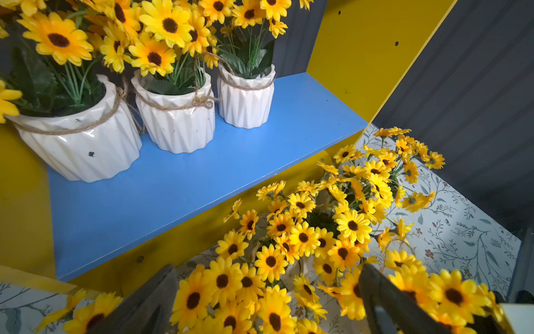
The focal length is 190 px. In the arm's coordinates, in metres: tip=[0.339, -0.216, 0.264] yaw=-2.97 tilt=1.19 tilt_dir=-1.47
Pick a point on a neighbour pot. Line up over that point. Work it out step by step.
Neighbour pot: at (89, 154)
Spot straight below the gripper: (247, 303)
Offset right in the picture ~ -0.171 m
Offset up in the picture ~ 0.108 m
Picture right, in the arm's axes = (cos(yaw), sin(yaw)) = (cos(-2.97), sin(-2.97)) = (-0.985, -0.171)
Picture up, in the arm's axes = (-sin(yaw), cos(yaw)) = (0.171, -0.985)
Move = offset right * picture right + offset up * picture up = -0.171 * (-0.985, -0.171) + 0.108 * (0.171, -0.985) = (0.187, -0.077) m
Goal = tip + move = (0.339, -0.216) + (0.187, -0.077) = (0.526, -0.293) m
Distance to move = sqrt(0.187**2 + (-0.077)**2) = 0.202 m
Lined up already (within 0.02 m)? 0.202 >= 0.02, so no
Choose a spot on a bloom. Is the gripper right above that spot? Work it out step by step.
Bloom: at (62, 41)
Spot straight below the gripper: (247, 303)
Offset right in the picture ~ -0.164 m
Offset up in the picture ~ 0.137 m
Picture right, in the arm's axes = (cos(yaw), sin(yaw)) = (cos(-2.97), sin(-2.97)) = (-0.985, -0.171)
Picture up, in the arm's axes = (-sin(yaw), cos(yaw)) = (0.171, -0.985)
Move = offset right * picture right + offset up * picture up = -0.164 * (-0.985, -0.171) + 0.137 * (0.171, -0.985) = (0.185, -0.107) m
Goal = tip + move = (0.339, -0.216) + (0.185, -0.107) = (0.524, -0.323) m
Distance to move = sqrt(0.185**2 + (-0.107)**2) = 0.214 m
Lined up (within 0.02 m)? 0.214 >= 0.02, so no
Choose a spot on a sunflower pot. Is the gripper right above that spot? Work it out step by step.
Sunflower pot: at (243, 106)
Spot straight below the gripper: (247, 303)
Offset right in the picture ~ -0.026 m
Offset up in the picture ~ 0.220 m
Picture right, in the arm's axes = (cos(yaw), sin(yaw)) = (cos(-2.97), sin(-2.97)) = (-0.985, -0.171)
Picture up, in the arm's axes = (-sin(yaw), cos(yaw)) = (0.171, -0.985)
Move = offset right * picture right + offset up * picture up = -0.026 * (-0.985, -0.171) + 0.220 * (0.171, -0.985) = (0.063, -0.212) m
Goal = tip + move = (0.339, -0.216) + (0.063, -0.212) = (0.402, -0.428) m
Distance to move = sqrt(0.063**2 + (-0.212)**2) = 0.221 m
Lined up (within 0.02 m)? 0.221 >= 0.02, so no
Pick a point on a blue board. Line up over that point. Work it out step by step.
Blue board: at (108, 215)
Spot straight below the gripper: (247, 303)
Offset right in the picture ~ -0.153 m
Offset up in the picture ~ 0.068 m
Picture right, in the arm's axes = (cos(yaw), sin(yaw)) = (cos(-2.97), sin(-2.97)) = (-0.985, -0.171)
Picture up, in the arm's axes = (-sin(yaw), cos(yaw)) = (0.171, -0.985)
Move = offset right * picture right + offset up * picture up = -0.153 * (-0.985, -0.171) + 0.068 * (0.171, -0.985) = (0.162, -0.041) m
Goal = tip + move = (0.339, -0.216) + (0.162, -0.041) = (0.501, -0.257) m
Distance to move = sqrt(0.162**2 + (-0.041)**2) = 0.167 m
Lined up already (within 0.02 m)? 0.167 >= 0.02, so no
